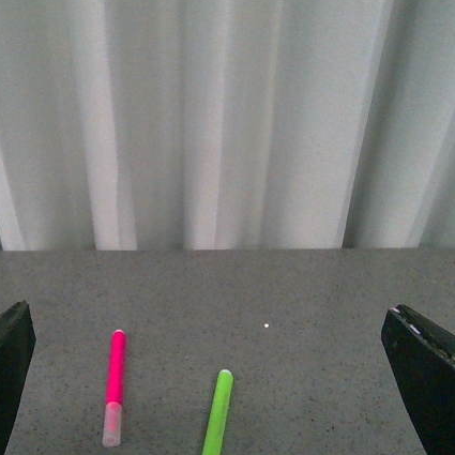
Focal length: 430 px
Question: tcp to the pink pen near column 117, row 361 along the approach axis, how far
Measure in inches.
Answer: 9.2 inches

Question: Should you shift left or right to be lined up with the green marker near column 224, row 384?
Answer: right

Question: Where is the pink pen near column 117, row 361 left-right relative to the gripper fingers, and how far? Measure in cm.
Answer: left: 5.9 centimeters

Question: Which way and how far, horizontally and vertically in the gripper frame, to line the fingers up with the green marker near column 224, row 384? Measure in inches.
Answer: right: 1.9 inches / down: 10.9 inches

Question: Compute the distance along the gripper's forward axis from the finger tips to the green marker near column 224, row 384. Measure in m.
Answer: 0.204 meters

